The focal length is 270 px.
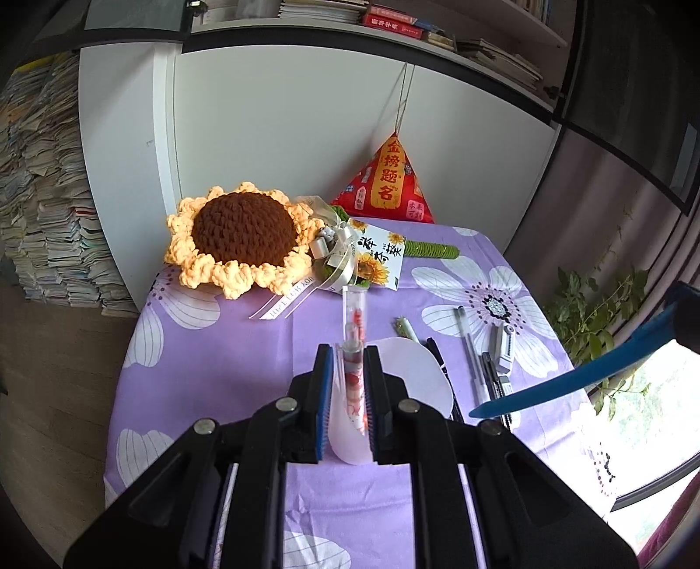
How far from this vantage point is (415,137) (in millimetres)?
566

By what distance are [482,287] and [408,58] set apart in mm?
519

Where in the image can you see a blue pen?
(568, 376)

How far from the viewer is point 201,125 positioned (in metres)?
0.448

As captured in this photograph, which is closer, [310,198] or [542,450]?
[542,450]

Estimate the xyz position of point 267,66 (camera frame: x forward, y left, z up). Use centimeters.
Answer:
(39.1, 17.0, 44.8)

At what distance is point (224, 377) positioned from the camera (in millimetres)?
224

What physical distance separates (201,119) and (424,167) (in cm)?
55.5

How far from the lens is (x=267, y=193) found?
0.372 m

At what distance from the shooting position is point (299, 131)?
516 millimetres

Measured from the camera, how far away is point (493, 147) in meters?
0.601

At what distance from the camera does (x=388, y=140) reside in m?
0.519

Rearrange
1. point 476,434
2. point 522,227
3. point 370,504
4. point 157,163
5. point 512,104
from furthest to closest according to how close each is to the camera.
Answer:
point 522,227, point 512,104, point 157,163, point 370,504, point 476,434

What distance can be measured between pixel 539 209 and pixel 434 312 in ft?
2.534

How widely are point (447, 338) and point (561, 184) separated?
2.618 ft

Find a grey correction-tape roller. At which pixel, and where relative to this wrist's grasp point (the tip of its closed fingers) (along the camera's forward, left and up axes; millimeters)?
(502, 345), offset (164, -191, -40)

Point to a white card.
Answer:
(416, 372)

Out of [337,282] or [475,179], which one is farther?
[475,179]

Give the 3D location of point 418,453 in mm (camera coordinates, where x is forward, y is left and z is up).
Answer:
(58, -17, -43)

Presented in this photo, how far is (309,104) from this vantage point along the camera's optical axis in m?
0.473
